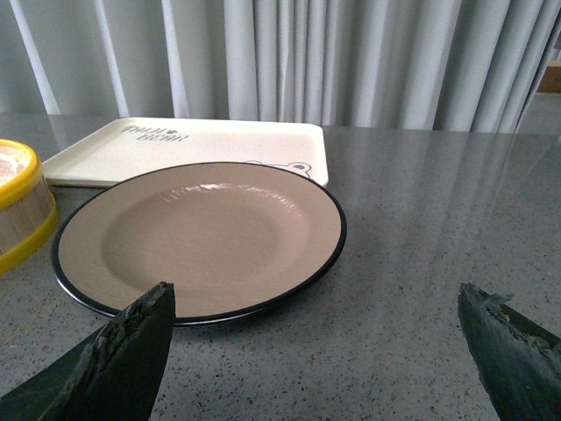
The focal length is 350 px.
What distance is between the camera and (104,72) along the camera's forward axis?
27.51 inches

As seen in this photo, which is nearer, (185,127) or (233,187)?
(233,187)

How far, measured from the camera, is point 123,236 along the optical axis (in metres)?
0.293

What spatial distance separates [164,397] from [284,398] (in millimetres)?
70

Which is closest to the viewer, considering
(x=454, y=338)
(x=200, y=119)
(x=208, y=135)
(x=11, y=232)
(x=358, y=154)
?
(x=454, y=338)

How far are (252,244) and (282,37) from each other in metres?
0.451

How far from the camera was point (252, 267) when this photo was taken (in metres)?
0.281

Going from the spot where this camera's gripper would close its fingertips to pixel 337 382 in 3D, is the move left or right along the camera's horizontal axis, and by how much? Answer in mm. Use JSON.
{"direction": "right", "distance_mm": 26}

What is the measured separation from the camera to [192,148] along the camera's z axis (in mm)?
567

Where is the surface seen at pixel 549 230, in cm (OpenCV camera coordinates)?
(28.6, 1.6, 36.9)

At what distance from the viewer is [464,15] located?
0.589m

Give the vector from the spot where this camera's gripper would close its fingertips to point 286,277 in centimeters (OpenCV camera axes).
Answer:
(-0.4, 2.0, 13.9)

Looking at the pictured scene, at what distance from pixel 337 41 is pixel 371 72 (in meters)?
0.084

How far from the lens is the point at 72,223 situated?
10.74 inches

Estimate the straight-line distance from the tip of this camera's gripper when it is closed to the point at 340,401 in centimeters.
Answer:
13.5

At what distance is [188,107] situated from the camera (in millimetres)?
687

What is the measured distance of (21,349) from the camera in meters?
0.231

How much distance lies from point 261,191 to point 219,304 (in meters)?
0.164

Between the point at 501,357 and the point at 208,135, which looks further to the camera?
the point at 208,135

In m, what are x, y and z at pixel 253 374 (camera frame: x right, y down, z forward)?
(-0.017, 0.099, 0.216)

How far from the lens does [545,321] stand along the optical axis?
0.845 ft

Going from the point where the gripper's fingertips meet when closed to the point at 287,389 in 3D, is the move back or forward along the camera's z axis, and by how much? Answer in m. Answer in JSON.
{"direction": "forward", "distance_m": 0.107}

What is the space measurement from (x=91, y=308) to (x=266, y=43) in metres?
0.553

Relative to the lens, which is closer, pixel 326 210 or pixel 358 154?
pixel 326 210

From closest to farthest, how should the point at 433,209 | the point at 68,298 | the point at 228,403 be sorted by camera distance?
1. the point at 228,403
2. the point at 68,298
3. the point at 433,209

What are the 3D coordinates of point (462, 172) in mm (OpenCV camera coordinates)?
(264, -62, 505)

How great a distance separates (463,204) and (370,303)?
22.5cm
